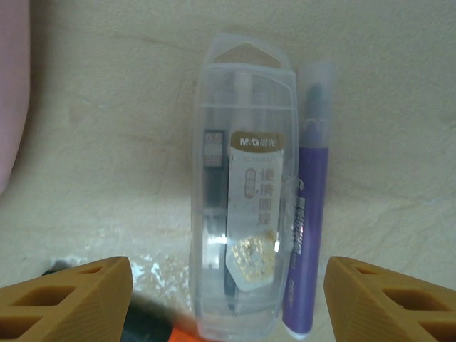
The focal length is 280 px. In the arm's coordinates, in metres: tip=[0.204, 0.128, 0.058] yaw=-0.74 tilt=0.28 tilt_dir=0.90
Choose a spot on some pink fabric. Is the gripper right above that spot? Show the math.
Pink fabric: pixel (15, 23)
Where the gripper would land: (230, 234)
Gap right in the picture ~ -0.096 m
Gap up in the picture ~ 0.091 m
Picture right, in the arm's axes = (cos(yaw), sin(yaw)) = (cos(-0.74), sin(-0.74)) = (0.738, -0.674)
Picture up, in the arm's axes = (-sin(yaw), cos(yaw)) = (0.674, 0.738)
Move = gap right * picture right + gap up * picture up = -0.096 * (0.738, -0.674) + 0.091 * (0.674, 0.738) = (-0.010, 0.132) m
Target = tip + move = (0.204, 0.128) + (-0.010, 0.132) = (0.194, 0.260) m
Length of the move = sqrt((-0.010)**2 + 0.132**2) = 0.132 m
Lined up (within 0.02 m)? 0.132 >= 0.02, so no
